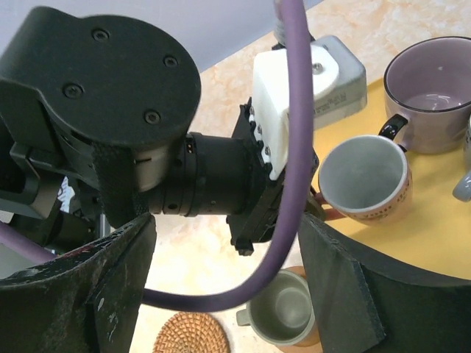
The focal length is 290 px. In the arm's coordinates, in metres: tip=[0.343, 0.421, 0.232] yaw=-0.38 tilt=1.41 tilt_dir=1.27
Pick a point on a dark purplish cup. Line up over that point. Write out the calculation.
Dark purplish cup: at (427, 79)
Spot straight below the gripper: (228, 218)
Error right in the image ≈ 0.165 m
Error up in the image ≈ 0.191 m
Image right, in the arm's axes = (cos(yaw), sin(yaw)) = (cos(-0.38), sin(-0.38)) = (0.929, -0.371)
Image up, in the arm's axes = (-sin(yaw), cos(yaw)) = (0.371, 0.929)
Move = error right × image right + error up × image up = 0.165 × (0.929, -0.371) + 0.191 × (0.371, 0.929) = (0.224, 0.116) m
Target = tip + move = (0.343, 0.421) + (0.224, 0.116) = (0.567, 0.537) m
Length of the move = √(0.224² + 0.116²) = 0.252 m
Lined up already (within 0.02 m)? 0.252 ≥ 0.02, so no
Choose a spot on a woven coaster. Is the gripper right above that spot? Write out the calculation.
Woven coaster: at (190, 332)
Spot straight below the gripper: (228, 218)
Error right in the image ≈ -0.148 m
Error up in the image ≈ -0.046 m
Image right, in the arm's axes = (cos(yaw), sin(yaw)) = (cos(-0.38), sin(-0.38)) = (0.929, -0.371)
Image up, in the arm's axes = (-sin(yaw), cos(yaw)) = (0.371, 0.929)
Move = error right × image right + error up × image up = -0.148 × (0.929, -0.371) + (-0.046) × (0.371, 0.929) = (-0.155, 0.012) m
Target = tip + move = (0.343, 0.421) + (-0.155, 0.012) = (0.188, 0.433) m
Length of the move = √((-0.155)² + 0.012²) = 0.155 m
Lined up (within 0.02 m)? 0.155 ≥ 0.02, so no
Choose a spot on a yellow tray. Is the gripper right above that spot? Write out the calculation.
Yellow tray: at (430, 240)
Spot straight below the gripper: (228, 218)
Error right in the image ≈ 0.127 m
Error up in the image ≈ 0.032 m, after correcting for the viewing angle (in raw pixels, the point is below the landing spot)
Image right, in the arm's axes = (cos(yaw), sin(yaw)) = (cos(-0.38), sin(-0.38)) = (0.929, -0.371)
Image up, in the arm's axes = (-sin(yaw), cos(yaw)) = (0.371, 0.929)
Move = error right × image right + error up × image up = 0.127 × (0.929, -0.371) + 0.032 × (0.371, 0.929) = (0.130, -0.017) m
Target = tip + move = (0.343, 0.421) + (0.130, -0.017) = (0.473, 0.404) m
Length of the move = √(0.130² + (-0.017)²) = 0.131 m
Lined up (within 0.02 m)? 0.131 ≥ 0.02, so no
